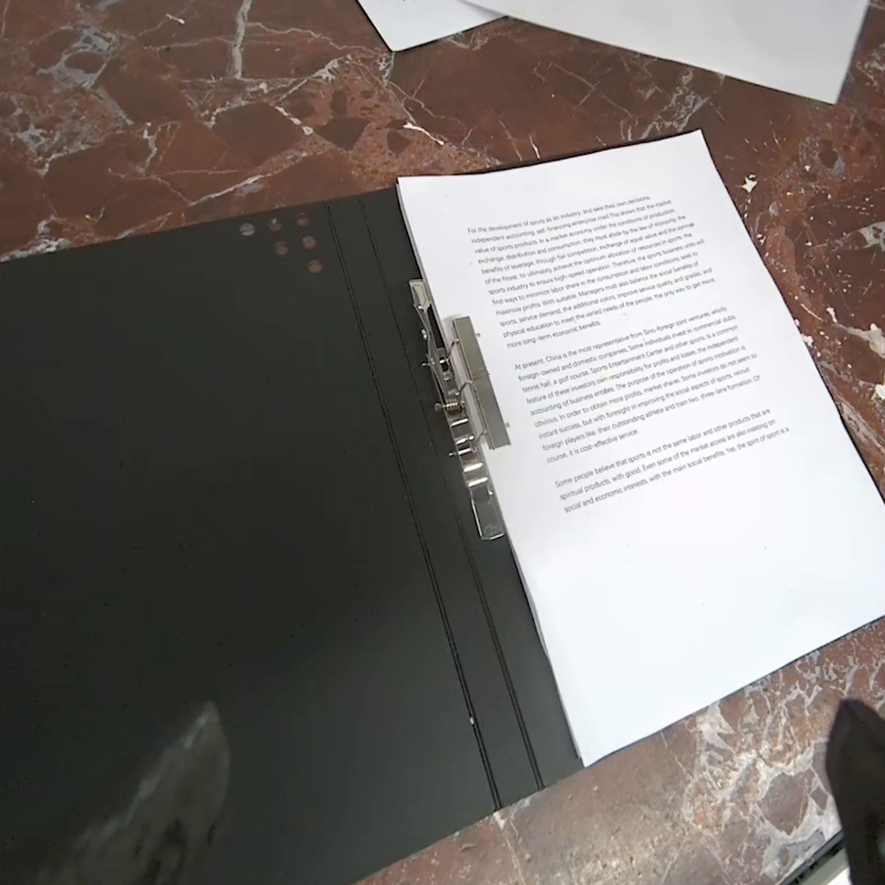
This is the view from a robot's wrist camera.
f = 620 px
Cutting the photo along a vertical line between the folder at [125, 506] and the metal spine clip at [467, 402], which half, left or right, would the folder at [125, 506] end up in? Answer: left
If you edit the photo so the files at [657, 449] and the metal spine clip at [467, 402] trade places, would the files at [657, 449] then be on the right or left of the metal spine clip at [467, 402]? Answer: left
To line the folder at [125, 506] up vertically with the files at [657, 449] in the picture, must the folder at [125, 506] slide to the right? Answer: yes
